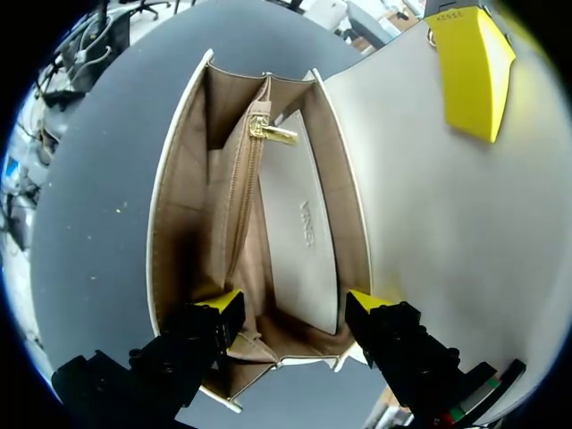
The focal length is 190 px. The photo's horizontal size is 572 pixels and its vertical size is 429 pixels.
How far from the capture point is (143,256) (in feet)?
0.427

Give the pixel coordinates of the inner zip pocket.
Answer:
[246,191]

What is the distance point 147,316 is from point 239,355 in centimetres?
11.4

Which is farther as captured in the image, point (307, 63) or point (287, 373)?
point (307, 63)

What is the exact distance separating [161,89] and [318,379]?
444 millimetres

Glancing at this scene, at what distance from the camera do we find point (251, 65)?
0.202m

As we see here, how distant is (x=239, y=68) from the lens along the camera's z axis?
193 millimetres

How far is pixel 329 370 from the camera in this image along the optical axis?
0.727 ft

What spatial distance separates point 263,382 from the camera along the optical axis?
170 mm

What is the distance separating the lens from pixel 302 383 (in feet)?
0.645

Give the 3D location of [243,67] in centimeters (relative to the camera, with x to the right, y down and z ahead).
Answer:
(-7.5, -22.1, 19.5)

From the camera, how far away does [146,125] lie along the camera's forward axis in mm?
134

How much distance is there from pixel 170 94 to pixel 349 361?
45.7 centimetres

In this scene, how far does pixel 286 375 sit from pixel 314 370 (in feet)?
0.148

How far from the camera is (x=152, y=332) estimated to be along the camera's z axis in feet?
0.396

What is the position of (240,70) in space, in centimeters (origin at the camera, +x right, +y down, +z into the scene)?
(-7.7, -21.3, 19.3)
